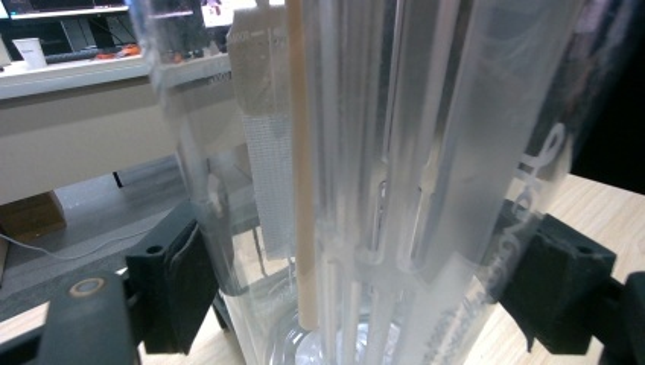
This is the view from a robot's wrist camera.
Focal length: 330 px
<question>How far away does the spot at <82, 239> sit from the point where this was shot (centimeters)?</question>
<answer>149.0</answer>
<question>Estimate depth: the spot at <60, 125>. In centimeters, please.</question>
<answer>120.5</answer>
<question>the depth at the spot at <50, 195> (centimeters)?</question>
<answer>153.8</answer>
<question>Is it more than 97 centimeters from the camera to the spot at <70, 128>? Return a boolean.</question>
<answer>True</answer>
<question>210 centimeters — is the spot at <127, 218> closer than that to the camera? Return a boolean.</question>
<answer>True</answer>
